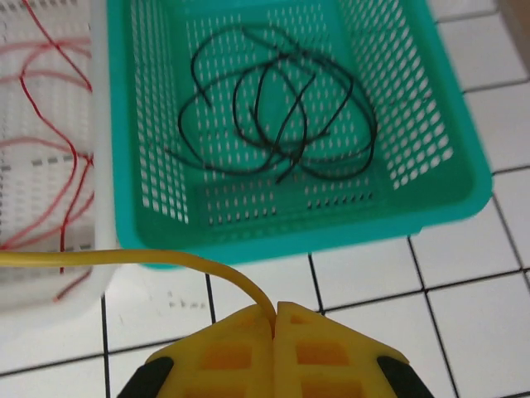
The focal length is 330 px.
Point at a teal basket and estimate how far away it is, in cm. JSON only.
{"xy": [427, 177], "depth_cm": 27.5}
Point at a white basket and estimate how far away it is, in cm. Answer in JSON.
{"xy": [34, 170], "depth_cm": 33.6}
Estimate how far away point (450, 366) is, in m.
0.29
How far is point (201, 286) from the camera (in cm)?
30.9
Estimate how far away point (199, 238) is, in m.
0.31
